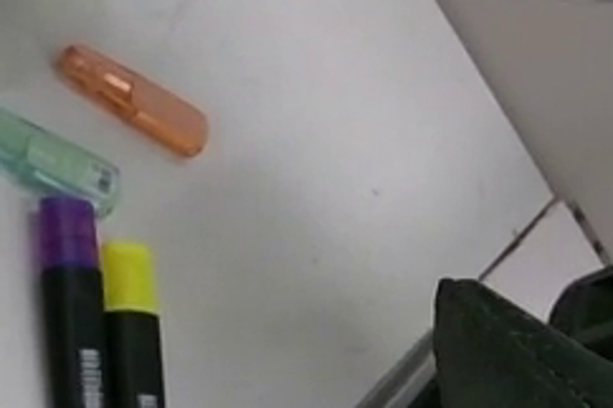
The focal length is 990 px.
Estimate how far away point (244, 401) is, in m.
0.460
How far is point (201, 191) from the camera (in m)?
0.501
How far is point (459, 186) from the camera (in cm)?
68.0
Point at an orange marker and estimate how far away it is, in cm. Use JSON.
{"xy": [122, 89], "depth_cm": 47.7}
